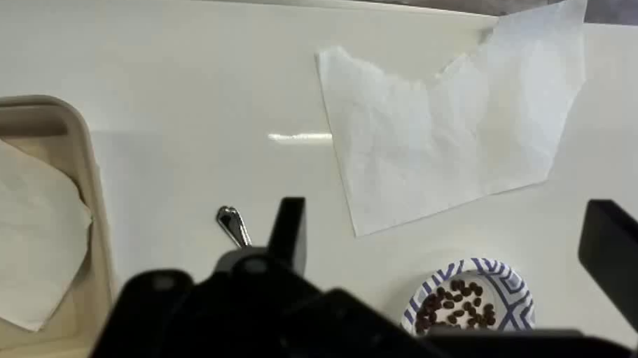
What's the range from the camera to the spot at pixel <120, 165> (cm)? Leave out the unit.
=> 44.1
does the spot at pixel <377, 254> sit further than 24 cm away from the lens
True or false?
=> true
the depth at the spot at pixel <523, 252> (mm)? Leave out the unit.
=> 542
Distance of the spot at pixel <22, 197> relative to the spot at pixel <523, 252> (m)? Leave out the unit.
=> 0.471
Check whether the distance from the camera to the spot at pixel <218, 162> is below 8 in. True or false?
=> false
